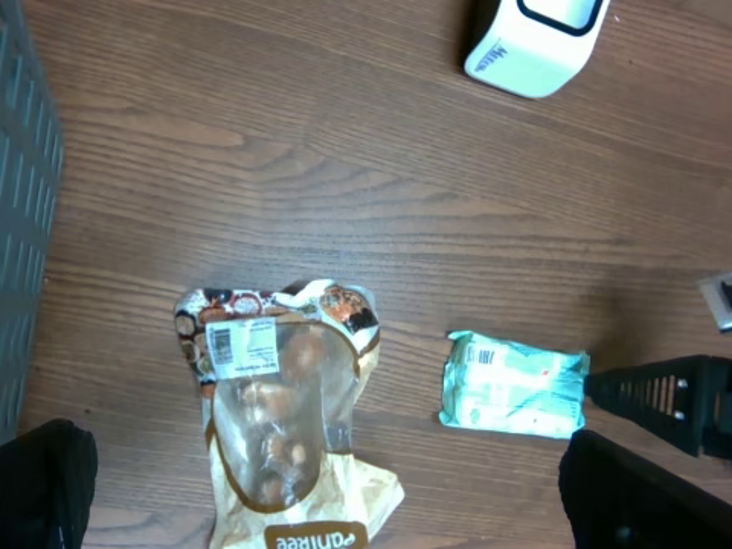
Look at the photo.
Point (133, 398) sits 13 in from the camera.
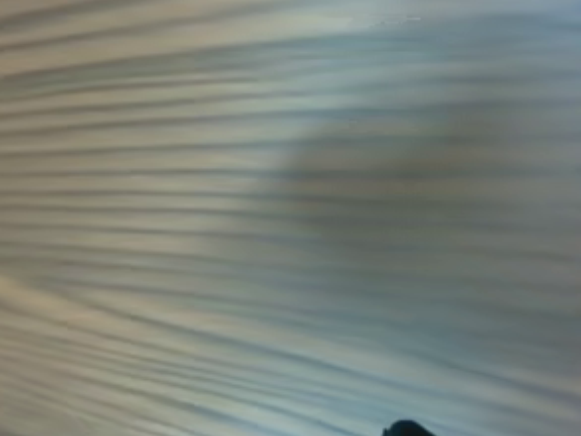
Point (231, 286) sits 9 in from the camera.
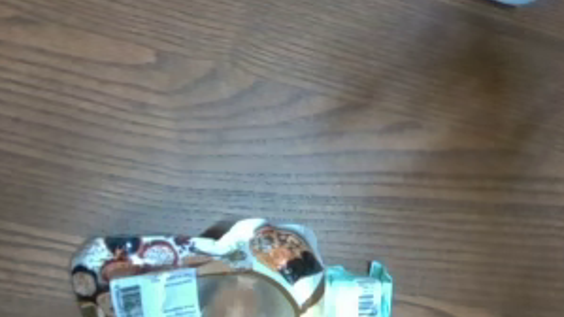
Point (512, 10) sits 19 in from the camera.
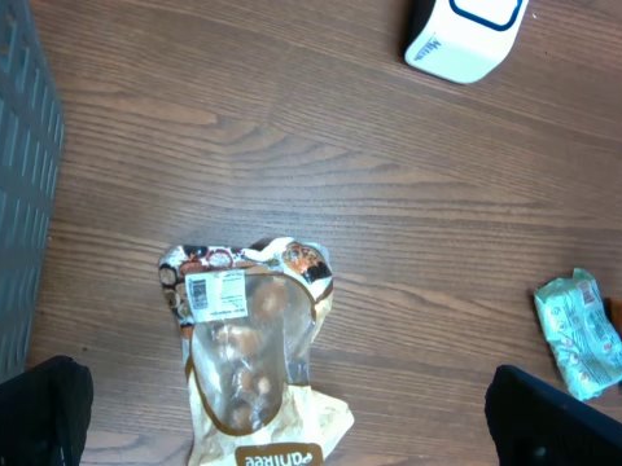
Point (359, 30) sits 17 in from the camera.
